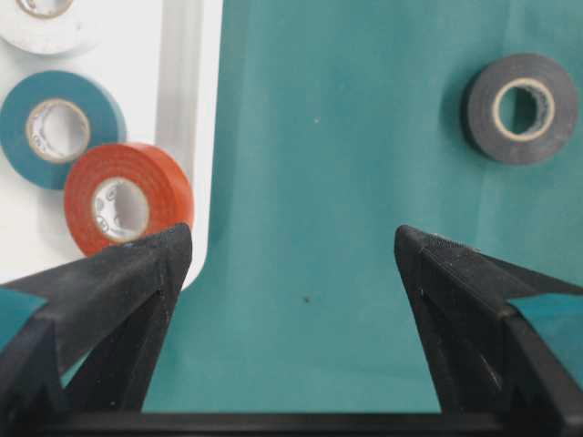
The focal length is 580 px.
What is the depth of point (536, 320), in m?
0.09
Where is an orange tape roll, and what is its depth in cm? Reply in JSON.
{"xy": [150, 199], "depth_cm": 31.7}
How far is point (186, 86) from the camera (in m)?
0.36
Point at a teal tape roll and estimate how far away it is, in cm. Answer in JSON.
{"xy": [47, 93], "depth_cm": 34.0}
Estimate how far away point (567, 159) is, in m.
0.37
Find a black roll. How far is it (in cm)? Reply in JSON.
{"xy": [535, 73], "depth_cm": 34.6}
